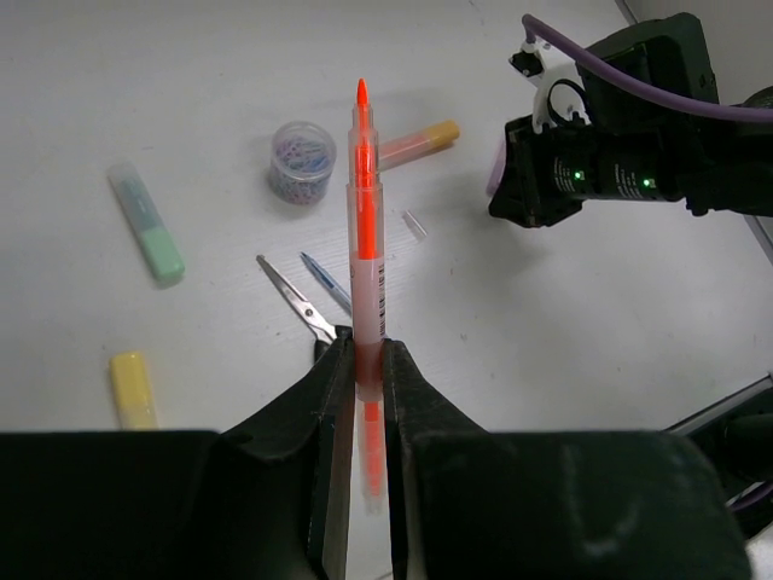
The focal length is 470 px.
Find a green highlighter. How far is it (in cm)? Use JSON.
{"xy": [162, 256], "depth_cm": 39.5}
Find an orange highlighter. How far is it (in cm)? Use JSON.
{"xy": [364, 190], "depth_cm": 13.2}
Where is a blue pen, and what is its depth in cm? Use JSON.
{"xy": [331, 283], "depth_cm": 44.0}
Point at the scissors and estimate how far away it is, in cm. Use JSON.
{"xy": [298, 302], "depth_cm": 42.8}
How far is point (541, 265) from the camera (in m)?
0.516
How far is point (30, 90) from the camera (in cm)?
42.6
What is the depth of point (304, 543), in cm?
6.5
